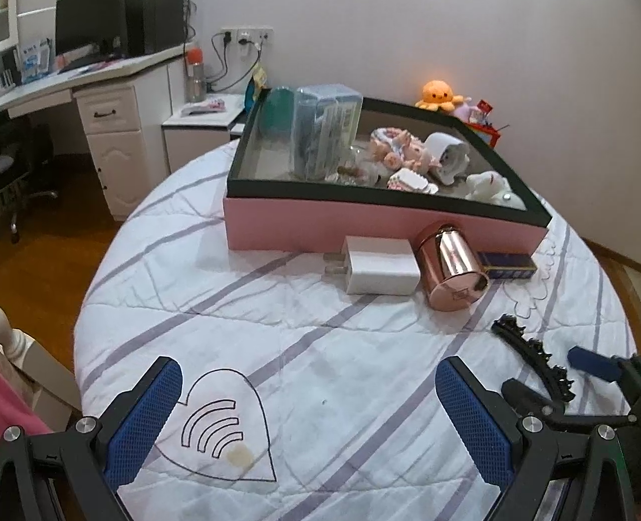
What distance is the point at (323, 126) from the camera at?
Approx. 24.9 centimetres.
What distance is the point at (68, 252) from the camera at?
Approx. 105.6 centimetres.
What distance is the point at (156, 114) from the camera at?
Approx. 98.2 centimetres.
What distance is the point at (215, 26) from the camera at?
Approx. 104.8 centimetres.
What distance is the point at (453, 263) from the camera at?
Approx. 19.3 centimetres.
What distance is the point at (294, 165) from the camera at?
Approx. 28.6 centimetres.
